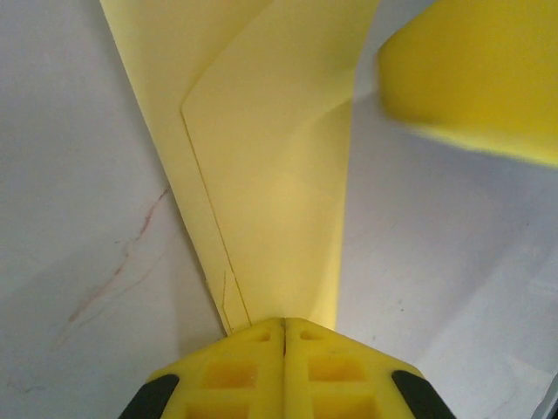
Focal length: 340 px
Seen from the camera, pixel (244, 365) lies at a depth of 7 cm.
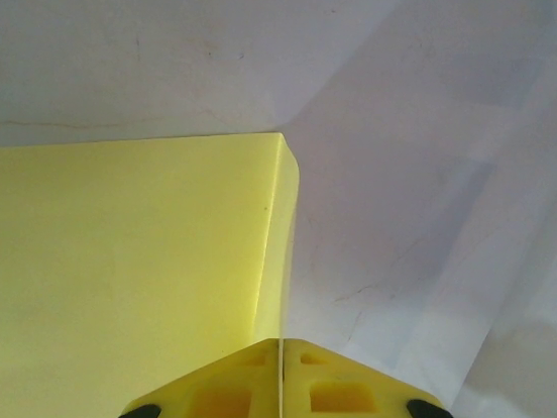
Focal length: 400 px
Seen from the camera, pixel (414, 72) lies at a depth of 19 cm.
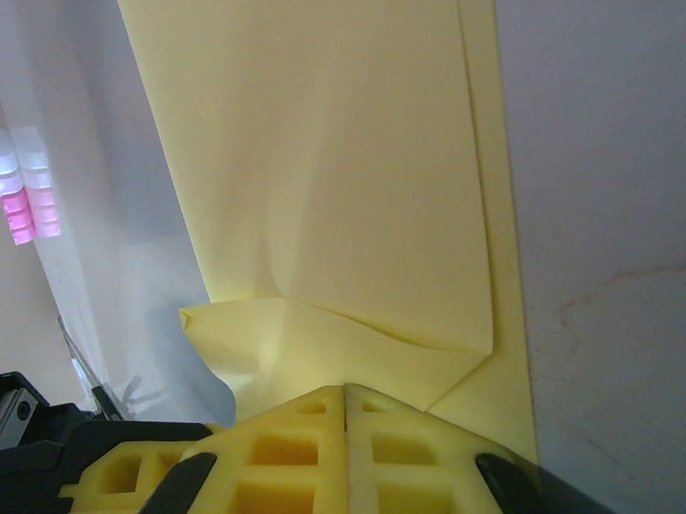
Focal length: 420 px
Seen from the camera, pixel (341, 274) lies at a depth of 8 cm.
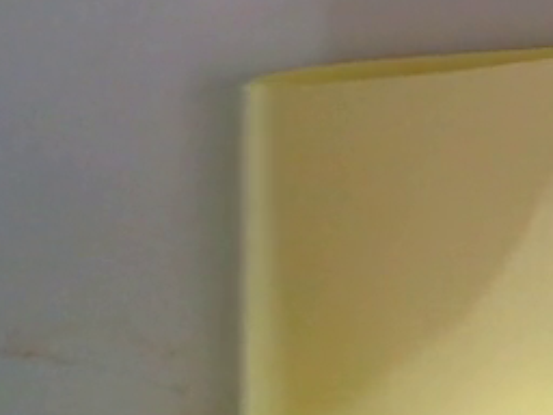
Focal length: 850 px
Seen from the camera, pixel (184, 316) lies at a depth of 9 cm.
